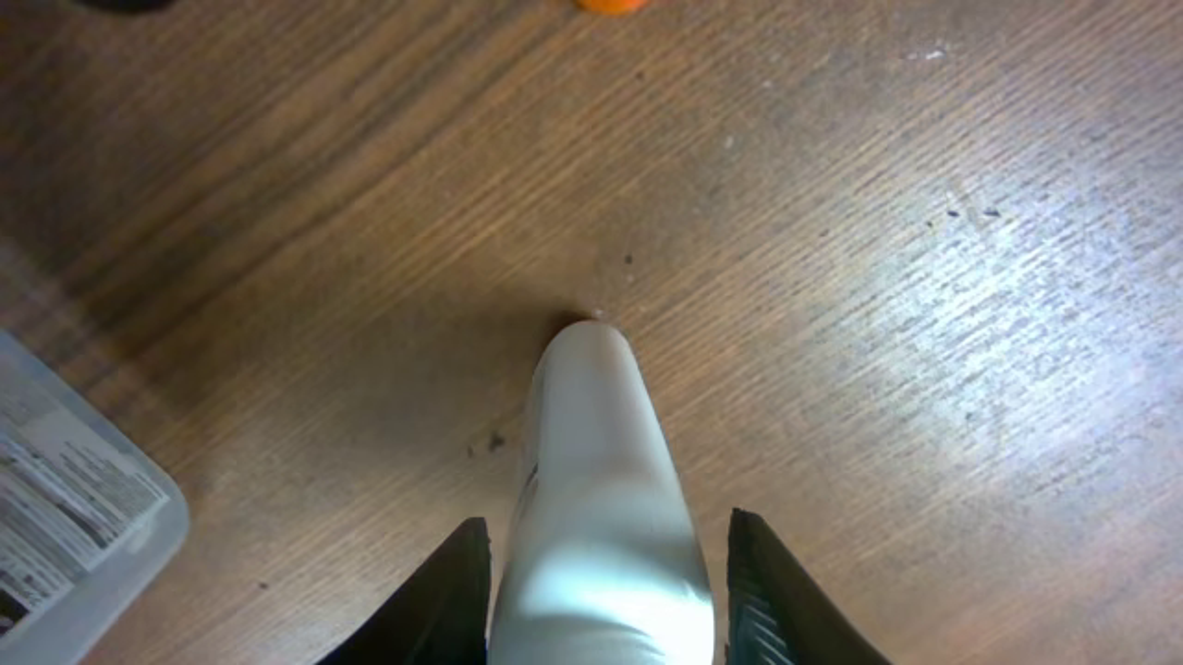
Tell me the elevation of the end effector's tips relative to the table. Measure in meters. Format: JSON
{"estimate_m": 0.077}
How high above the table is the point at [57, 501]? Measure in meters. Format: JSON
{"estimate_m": 0.034}
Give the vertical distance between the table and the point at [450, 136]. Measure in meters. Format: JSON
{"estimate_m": 0.000}
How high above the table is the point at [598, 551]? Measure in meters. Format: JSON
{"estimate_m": 0.089}
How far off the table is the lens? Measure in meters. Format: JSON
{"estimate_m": 0.159}
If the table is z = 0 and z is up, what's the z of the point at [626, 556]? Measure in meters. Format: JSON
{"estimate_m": 0.090}
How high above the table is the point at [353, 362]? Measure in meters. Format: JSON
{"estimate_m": 0.000}
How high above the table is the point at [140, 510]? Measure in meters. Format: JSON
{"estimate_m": 0.020}
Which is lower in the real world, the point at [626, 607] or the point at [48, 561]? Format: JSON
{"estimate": "point at [48, 561]"}
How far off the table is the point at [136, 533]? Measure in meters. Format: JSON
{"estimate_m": 0.026}
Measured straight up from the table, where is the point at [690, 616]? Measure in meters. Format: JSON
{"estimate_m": 0.094}
